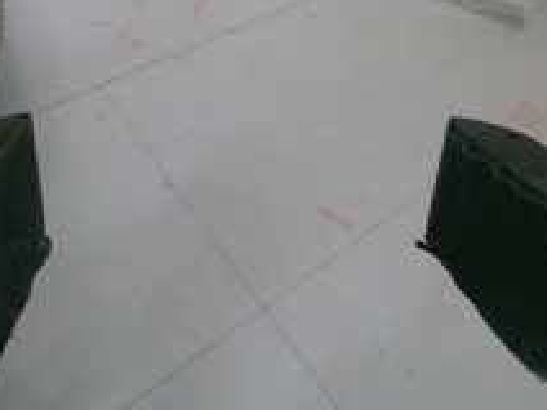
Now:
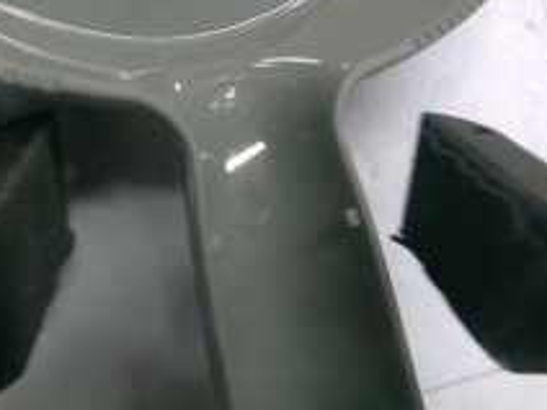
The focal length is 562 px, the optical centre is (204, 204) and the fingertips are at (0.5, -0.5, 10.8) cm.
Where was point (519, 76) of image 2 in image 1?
[103, 156]
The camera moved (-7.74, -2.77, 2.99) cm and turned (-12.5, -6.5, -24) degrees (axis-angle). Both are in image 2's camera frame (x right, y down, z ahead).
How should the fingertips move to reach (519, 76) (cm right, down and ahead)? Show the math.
Match in image 1: (103, 156)
Lens distortion: small
With the camera's turn undone = (103, 156) rotated by (12.5, 6.5, 24) degrees = (218, 7)
Disparity in x = 218 - 519 = -301 px
Pixels from centre = 218 - 204 = 14 px
Depth = (focal length * move right - pixels from centre * move ahead) / disparity = (562 * (-7.74) - 14 * 2.99) / (-301) = (-4349.88 - 41.86) / (-301) = -4391.74 / (-301) = 14.6 cm
Right of the camera = (x - centre x) * depth / focal length = (519 - 204) * 14.6 / 562 = 8.2 cm
Down from the camera = (y - centre y) * depth / focal length = (76 - 204) * 14.6 / 562 = -3.3 cm
From the fingertips = (right, down, depth) - fingertips = (8.2, -3.3, 14.6) - (0.5, -0.5, 10.8) = (7.7, -2.8, 3.8) cm
Is that point where the fingertips would close? no
